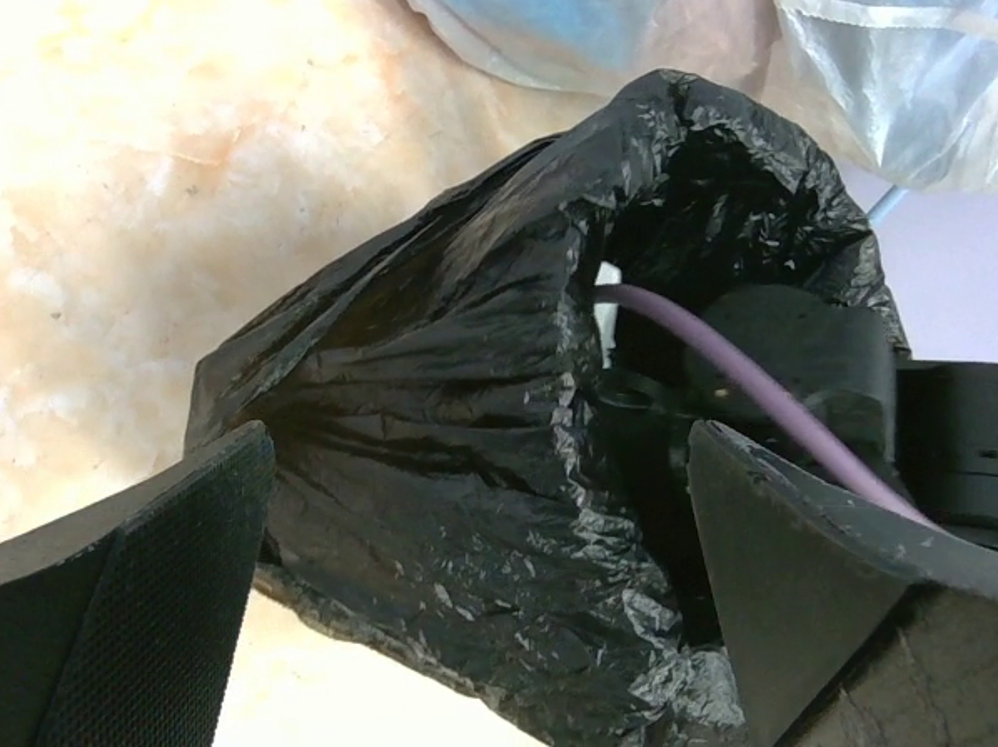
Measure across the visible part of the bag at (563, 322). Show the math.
Real size ~ 22.7 cm
Edge pixels: (423, 672), (664, 71)
Size in pixels = sqrt((664 - 423)**2 + (672 - 71)**2) = 648 px
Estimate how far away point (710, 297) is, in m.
0.355
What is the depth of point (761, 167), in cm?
28.0
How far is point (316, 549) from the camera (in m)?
0.236
